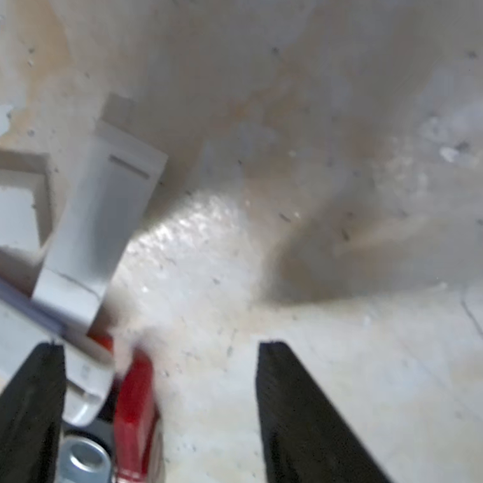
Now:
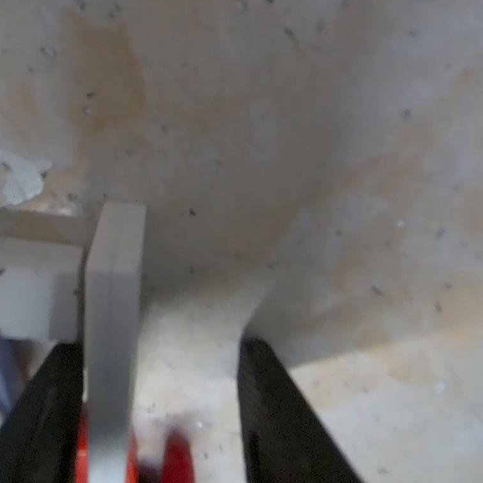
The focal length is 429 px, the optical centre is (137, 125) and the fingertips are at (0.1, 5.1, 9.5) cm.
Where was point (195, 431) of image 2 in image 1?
[155, 348]
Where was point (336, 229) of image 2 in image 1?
[237, 158]
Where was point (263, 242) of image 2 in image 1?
[179, 171]
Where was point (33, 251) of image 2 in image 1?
[7, 176]
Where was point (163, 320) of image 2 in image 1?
[113, 241]
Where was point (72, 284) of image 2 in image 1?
[34, 200]
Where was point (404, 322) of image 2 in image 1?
[315, 249]
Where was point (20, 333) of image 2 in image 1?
[0, 241]
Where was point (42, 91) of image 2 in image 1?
out of view
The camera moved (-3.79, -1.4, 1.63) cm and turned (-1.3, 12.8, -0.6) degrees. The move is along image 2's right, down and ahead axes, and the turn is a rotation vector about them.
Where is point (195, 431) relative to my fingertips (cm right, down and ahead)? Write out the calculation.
Same point in image 1: (155, 348)
Lens distortion: small
Without the rotation = (155, 348) rotated by (1.3, -12.8, 0.6) degrees = (56, 339)
Shift in x = 56 - 195 = -139 px
Pixels from centre = 56 - 137 = -81 px
Depth = (focal length × move right - pixels from centre × move ahead) / shift = (429 × (-3.79) - (-81) × 1.63) / (-139) = (-1625.91 - (-132.03)) / (-139) = -1493.88 / (-139) = 10.7 cm
Right of the camera ≈ 1.5 cm
Down from the camera ≈ 7.1 cm
From the fingertips = (right, down, depth) - fingertips = (1.5, 7.1, 10.7) - (0.1, 5.1, 9.5) = (1.4, 2.0, 1.2) cm
Between the fingers? no
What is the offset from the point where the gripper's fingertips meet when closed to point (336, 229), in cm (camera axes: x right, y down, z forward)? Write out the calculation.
Same point in image 1: (237, 158)
Lens distortion: small
Without the rotation = (237, 158) rotated by (1.3, -12.8, 0.6) degrees = (139, 148)
Shift in x = 139 - 336 = -197 px
Pixels from centre = 139 - 137 = 2 px
Depth = (focal length × move right - pixels from centre × move ahead) / shift = (429 × (-3.79) - 2 × 1.63) / (-197) = (-1625.91 - 3.26) / (-197) = -1629.17 / (-197) = 8.3 cm
Right of the camera = (x - centre x) × depth / focal length = (336 - 137) × 8.3 / 429 = 3.9 cm
Down from the camera = (y - centre y) × depth / focal length = (229 - 125) × 8.3 / 429 = 2.0 cm
From the fingertips = (right, down, depth) - fingertips = (3.9, 2.0, 8.3) - (0.1, 5.1, 9.5) = (3.8, -3.1, -1.2) cm
Between the fingers? no
